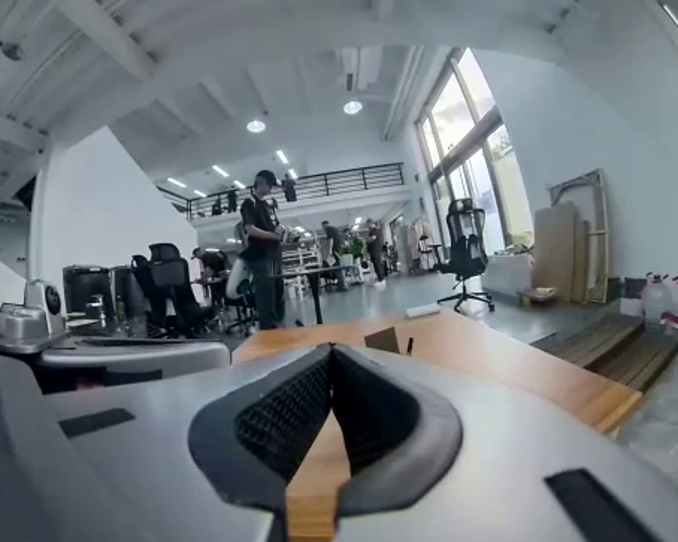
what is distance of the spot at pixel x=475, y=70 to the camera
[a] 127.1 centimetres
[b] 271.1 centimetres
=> [b]
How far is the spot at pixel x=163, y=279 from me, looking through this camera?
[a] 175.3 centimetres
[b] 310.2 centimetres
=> [a]
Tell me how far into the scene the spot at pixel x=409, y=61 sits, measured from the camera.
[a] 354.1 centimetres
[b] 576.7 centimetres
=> [a]
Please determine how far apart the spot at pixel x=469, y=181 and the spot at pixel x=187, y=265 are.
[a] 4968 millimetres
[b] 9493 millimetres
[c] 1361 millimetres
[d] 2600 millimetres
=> [a]
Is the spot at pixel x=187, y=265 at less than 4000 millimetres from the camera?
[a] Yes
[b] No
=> [a]
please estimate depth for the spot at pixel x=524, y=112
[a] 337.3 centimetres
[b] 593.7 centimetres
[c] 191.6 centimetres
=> [c]
